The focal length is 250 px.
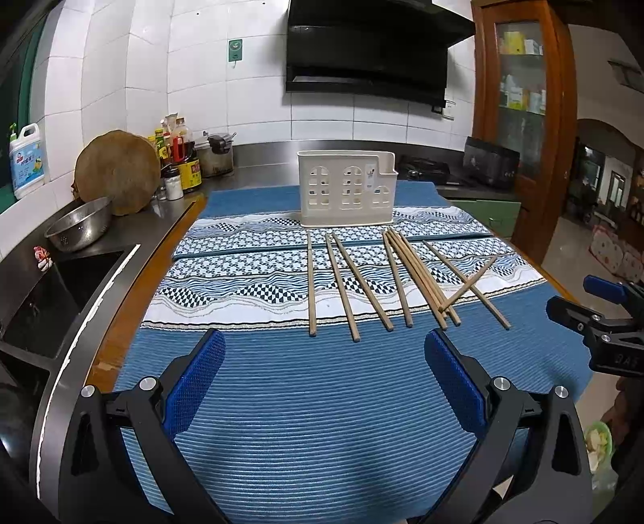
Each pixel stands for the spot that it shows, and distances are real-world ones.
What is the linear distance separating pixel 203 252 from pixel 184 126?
68.0 centimetres

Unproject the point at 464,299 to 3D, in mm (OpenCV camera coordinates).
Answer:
(200, 55, 311)

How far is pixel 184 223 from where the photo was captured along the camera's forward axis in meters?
0.543

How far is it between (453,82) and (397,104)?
0.463 metres

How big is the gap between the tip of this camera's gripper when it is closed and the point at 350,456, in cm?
12.5

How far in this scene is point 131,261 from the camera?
16.29 inches

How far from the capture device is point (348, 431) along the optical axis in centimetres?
17.3

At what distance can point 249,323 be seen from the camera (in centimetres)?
27.9

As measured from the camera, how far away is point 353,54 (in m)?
0.901

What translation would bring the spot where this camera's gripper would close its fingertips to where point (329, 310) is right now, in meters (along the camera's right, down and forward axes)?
(0.006, 0.026, 0.169)

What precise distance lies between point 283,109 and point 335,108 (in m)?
0.272

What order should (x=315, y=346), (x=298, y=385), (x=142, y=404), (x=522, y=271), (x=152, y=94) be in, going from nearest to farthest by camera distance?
(x=142, y=404) → (x=298, y=385) → (x=315, y=346) → (x=522, y=271) → (x=152, y=94)

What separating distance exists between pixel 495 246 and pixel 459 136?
1.270m

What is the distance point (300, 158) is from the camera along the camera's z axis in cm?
41.8

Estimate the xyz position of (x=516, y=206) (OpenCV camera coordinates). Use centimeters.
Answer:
(102.1, -28.9, 101.1)

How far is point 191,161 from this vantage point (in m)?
0.775

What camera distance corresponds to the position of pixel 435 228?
492 millimetres

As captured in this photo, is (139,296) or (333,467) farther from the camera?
(139,296)

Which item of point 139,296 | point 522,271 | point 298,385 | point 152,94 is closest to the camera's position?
point 298,385

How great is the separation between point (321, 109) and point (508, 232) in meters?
1.208

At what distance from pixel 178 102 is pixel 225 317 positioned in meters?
1.260

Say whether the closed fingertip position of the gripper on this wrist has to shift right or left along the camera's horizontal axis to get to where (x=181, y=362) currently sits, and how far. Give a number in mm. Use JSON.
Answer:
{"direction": "left", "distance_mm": 54}

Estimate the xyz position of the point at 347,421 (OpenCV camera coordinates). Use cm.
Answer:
(2.0, 13.8, 18.2)

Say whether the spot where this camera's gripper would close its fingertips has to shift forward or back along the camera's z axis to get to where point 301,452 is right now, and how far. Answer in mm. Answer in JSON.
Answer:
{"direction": "forward", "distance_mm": 26}

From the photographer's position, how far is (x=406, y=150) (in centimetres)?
128.6

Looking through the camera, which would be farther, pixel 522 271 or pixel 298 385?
pixel 522 271
